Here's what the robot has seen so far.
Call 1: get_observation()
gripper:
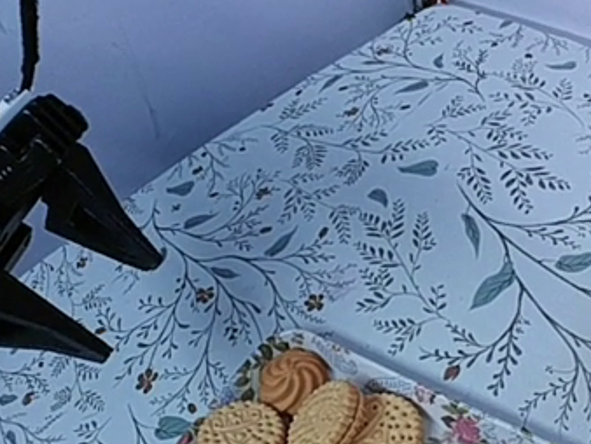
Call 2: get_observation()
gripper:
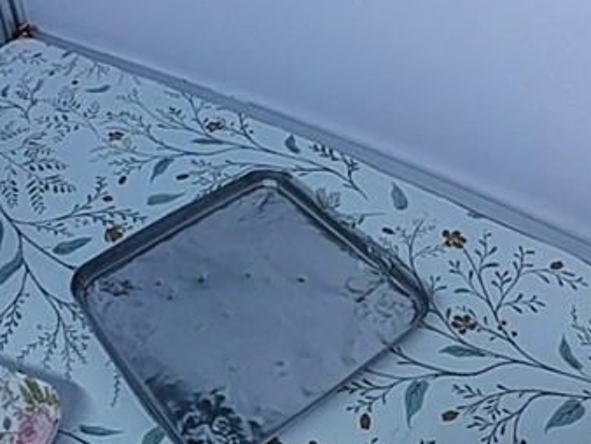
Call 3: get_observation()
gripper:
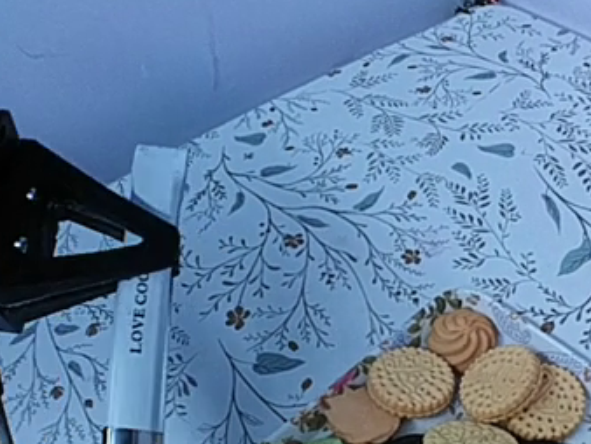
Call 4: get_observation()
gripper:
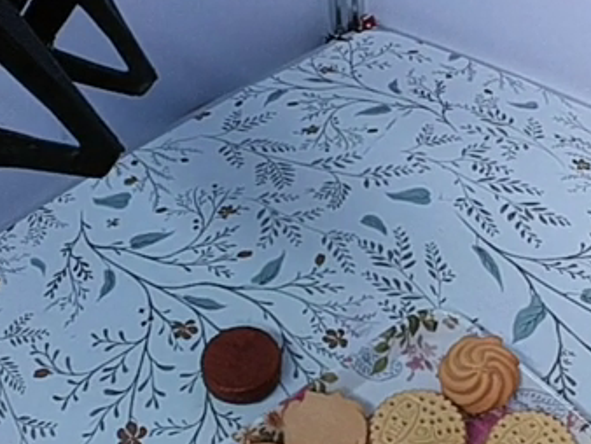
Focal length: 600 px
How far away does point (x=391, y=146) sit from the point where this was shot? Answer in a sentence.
It's about 46.6 cm away.

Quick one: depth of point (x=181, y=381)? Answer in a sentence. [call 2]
Point (x=181, y=381) sits about 34.8 cm away.

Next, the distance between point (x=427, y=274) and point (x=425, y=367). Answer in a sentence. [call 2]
That's roughly 7.4 cm.

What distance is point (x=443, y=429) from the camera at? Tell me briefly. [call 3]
Estimated at 28.2 cm.

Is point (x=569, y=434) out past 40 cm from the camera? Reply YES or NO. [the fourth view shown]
NO

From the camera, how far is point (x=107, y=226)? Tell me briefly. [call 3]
Around 25.7 cm.

